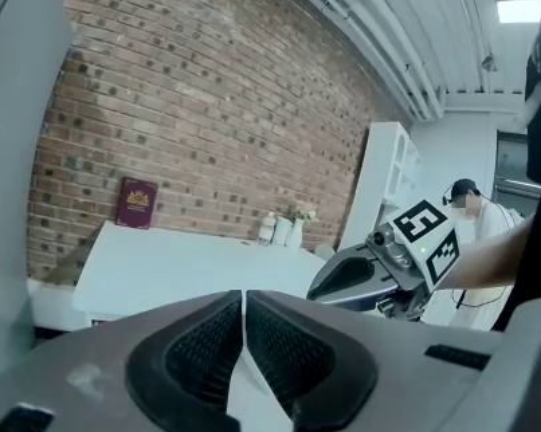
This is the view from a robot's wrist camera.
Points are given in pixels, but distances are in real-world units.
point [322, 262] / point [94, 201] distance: 126.8 cm
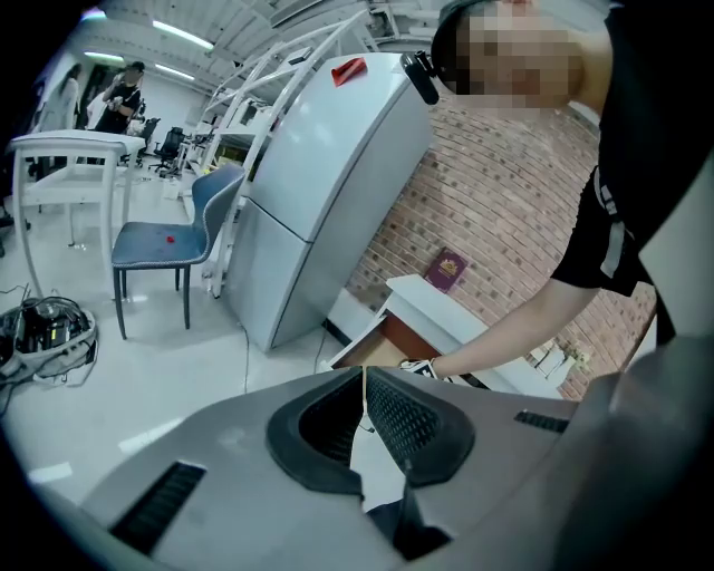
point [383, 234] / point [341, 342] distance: 81.9 cm
